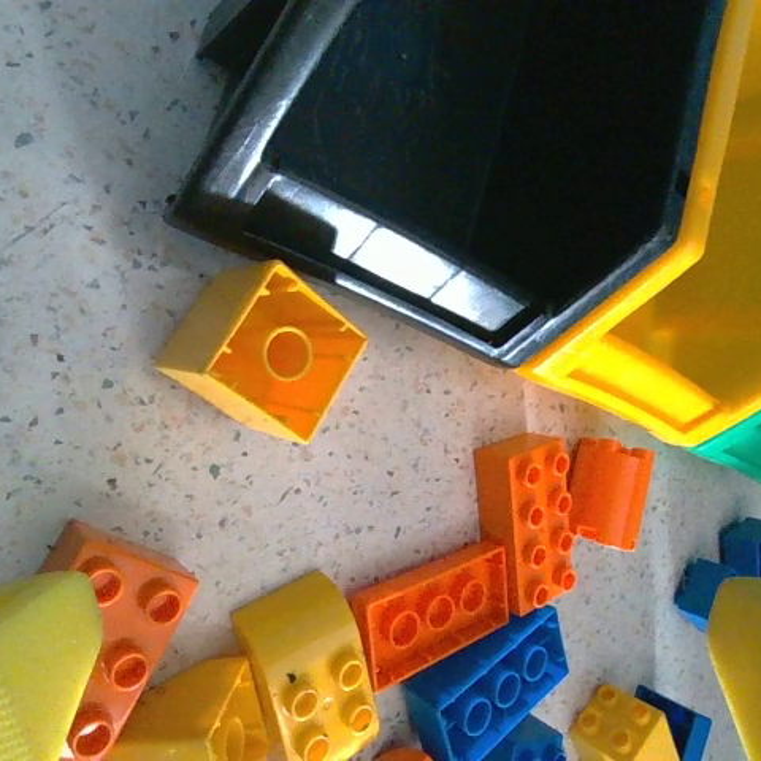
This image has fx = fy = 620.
In this photo, which edge of the yellow brick seen at x=265, y=351 faces toward the orange brick seen at x=441, y=612: right or left?
Answer:
right
If the yellow brick seen at x=265, y=351 were pushed to the right in the image, would it end up nearer the photo's centre?
Answer:
yes
With fake shallow focus locked on the nearest part of the scene, which of the yellow brick seen at x=265, y=351 or the orange brick seen at x=441, y=612 would look crisper?
Answer:
the yellow brick
